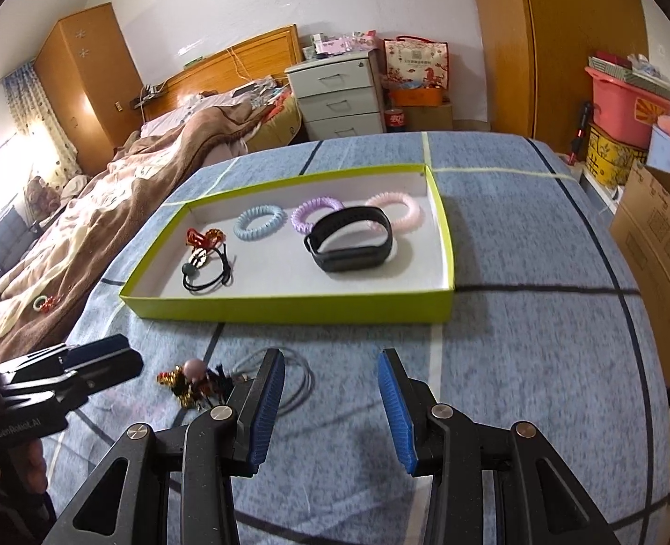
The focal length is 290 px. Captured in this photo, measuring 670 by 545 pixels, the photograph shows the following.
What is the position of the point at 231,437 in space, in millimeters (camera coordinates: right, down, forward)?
(-29, 46, 68)

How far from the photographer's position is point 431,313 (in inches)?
6.33

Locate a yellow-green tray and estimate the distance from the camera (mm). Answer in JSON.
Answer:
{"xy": [284, 311], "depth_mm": 177}

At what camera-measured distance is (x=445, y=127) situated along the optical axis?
137.1 cm

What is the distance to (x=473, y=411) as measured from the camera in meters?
0.126

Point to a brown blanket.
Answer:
(120,196)

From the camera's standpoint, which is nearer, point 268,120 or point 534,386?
point 534,386

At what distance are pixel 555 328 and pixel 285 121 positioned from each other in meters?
1.322

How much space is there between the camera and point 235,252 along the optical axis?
0.264m

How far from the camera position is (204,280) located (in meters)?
0.246

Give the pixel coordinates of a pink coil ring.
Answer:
[399,210]

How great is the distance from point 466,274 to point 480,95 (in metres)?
1.733

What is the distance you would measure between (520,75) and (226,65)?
168.1 centimetres

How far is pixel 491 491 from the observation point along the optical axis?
0.093 m

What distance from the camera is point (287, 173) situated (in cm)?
36.1

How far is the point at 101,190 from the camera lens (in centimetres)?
103.5

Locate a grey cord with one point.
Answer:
(298, 383)

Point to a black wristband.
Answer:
(354,243)

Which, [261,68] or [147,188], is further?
[261,68]

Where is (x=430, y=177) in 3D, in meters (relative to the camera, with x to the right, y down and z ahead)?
(0.082, -0.082, 0.230)

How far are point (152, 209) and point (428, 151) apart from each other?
0.658m
